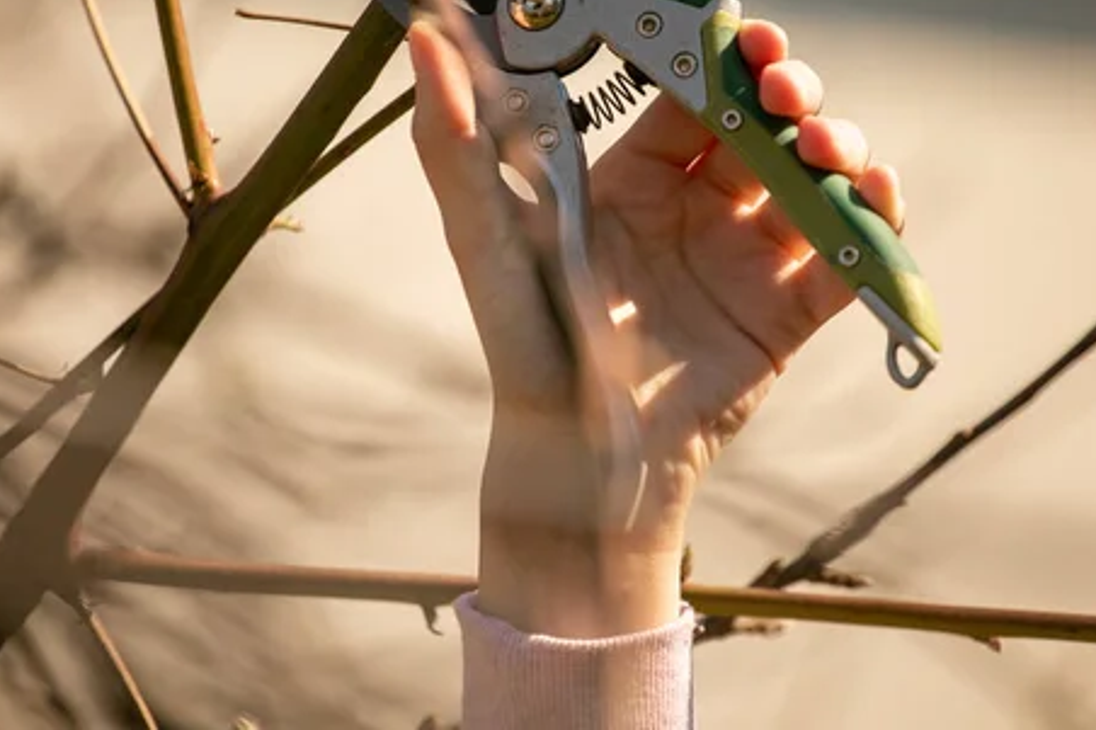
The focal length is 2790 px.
(1) How broad is the green handle (m)? Just the number.
Solution: 0.017
(2) If you stretched a string from the pruning shears near column 658, row 54 straight to the green handle near column 818, row 204, how long would it be (m)? Just the number.
Solution: 0.057
